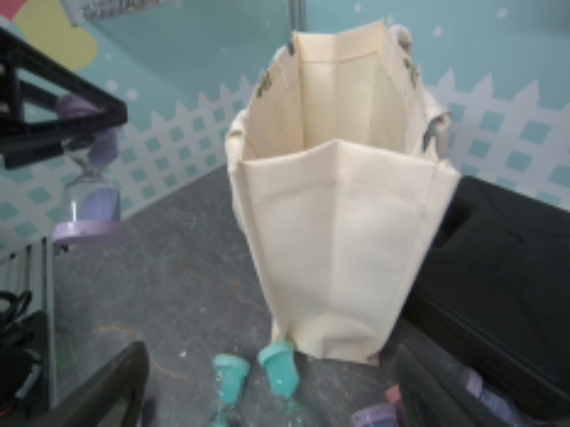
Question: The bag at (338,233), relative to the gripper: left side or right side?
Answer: right

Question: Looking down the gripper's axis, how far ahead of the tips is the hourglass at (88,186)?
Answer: 4.3 inches

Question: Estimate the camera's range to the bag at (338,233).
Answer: 7.2 inches

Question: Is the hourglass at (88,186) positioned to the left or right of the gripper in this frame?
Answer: left

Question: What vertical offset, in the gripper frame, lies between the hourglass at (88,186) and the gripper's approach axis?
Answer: 1.0 inches up

